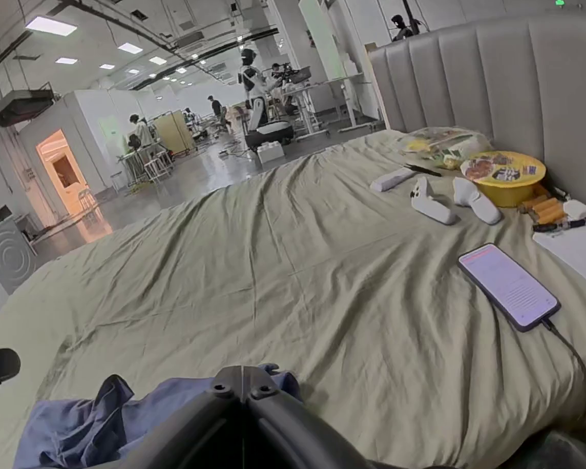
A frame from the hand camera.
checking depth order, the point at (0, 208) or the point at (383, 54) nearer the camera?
the point at (383, 54)

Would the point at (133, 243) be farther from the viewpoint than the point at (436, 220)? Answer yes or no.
yes

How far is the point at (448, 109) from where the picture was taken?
72.5 cm

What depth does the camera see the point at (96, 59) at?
547.9 cm

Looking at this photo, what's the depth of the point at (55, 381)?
37.4 cm

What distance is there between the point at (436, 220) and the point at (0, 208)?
860.9 cm

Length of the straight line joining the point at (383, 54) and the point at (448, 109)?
38.0 cm

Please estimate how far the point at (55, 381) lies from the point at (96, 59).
839.6 cm

